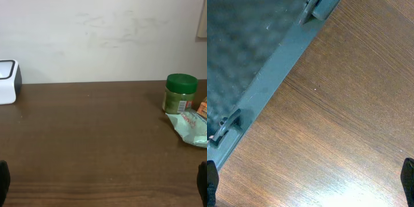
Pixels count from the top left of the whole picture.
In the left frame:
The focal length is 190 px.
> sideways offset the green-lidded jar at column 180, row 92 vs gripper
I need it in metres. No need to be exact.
right: 0.17
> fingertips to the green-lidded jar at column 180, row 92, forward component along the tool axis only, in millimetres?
308
